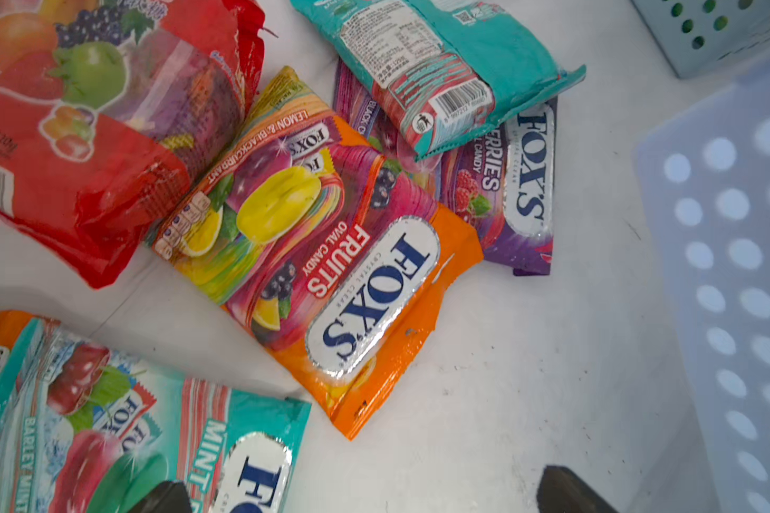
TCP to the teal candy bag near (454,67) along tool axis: 0.16 m
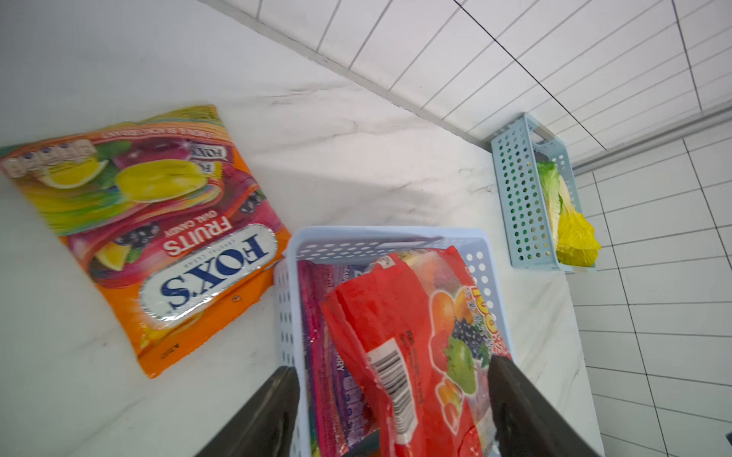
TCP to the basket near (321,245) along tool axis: 0.11 m
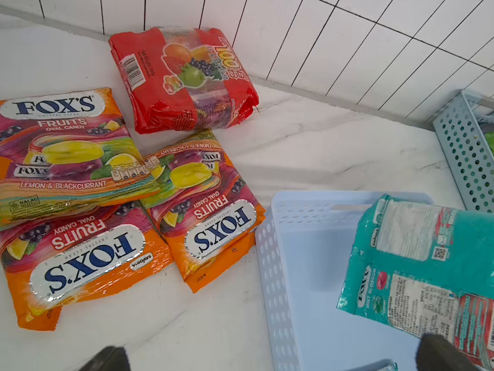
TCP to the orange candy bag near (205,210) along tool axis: 0.23 m
